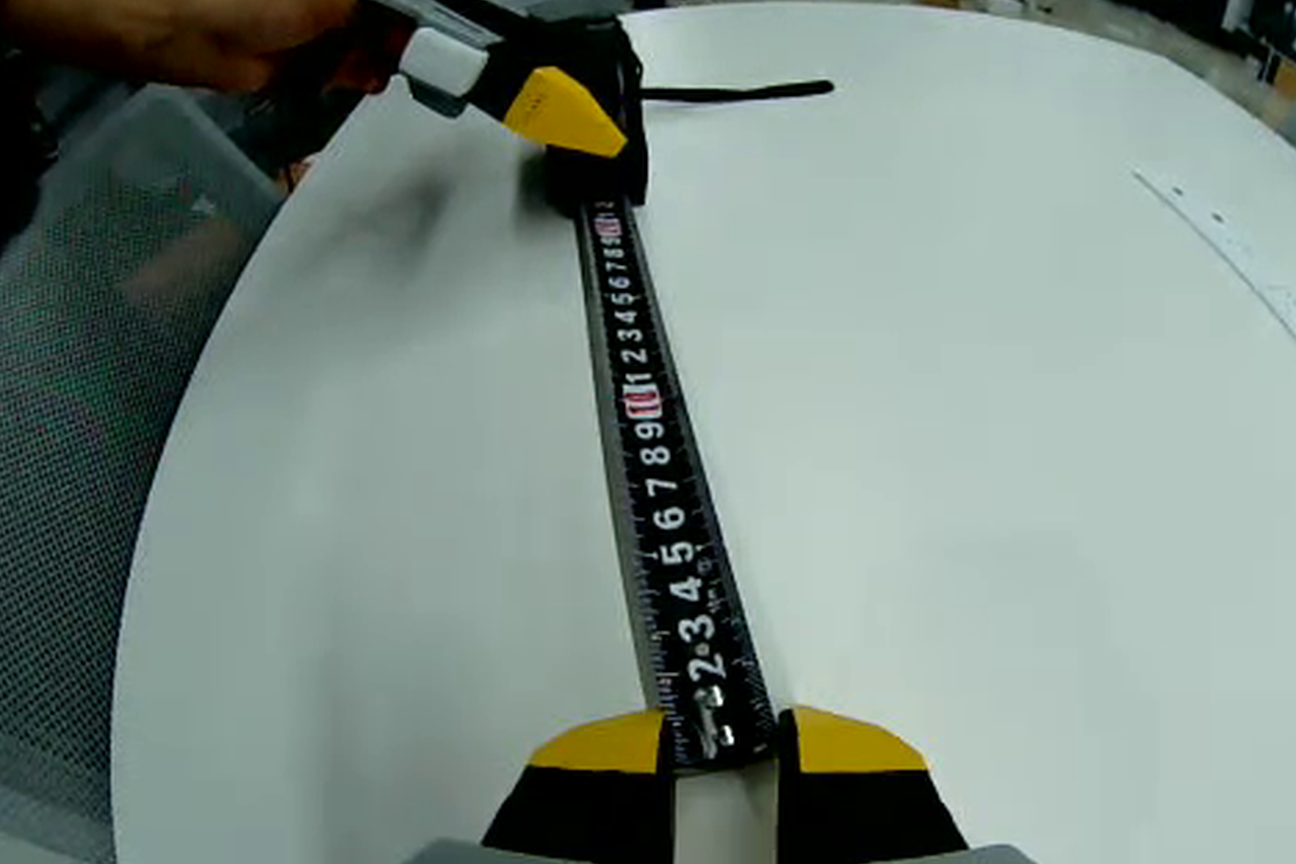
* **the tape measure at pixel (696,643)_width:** 2.4 centimetres.
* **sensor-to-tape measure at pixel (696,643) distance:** 12.1 centimetres.
